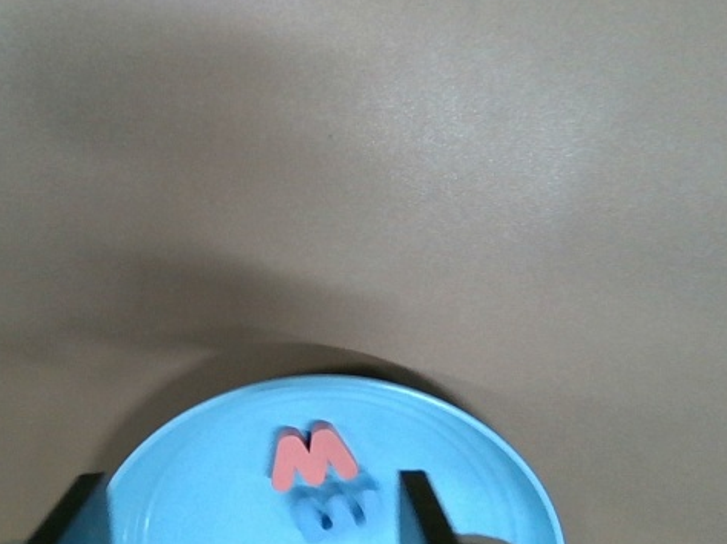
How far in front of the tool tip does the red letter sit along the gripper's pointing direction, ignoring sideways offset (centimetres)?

7.5

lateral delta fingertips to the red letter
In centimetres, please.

2.5 right

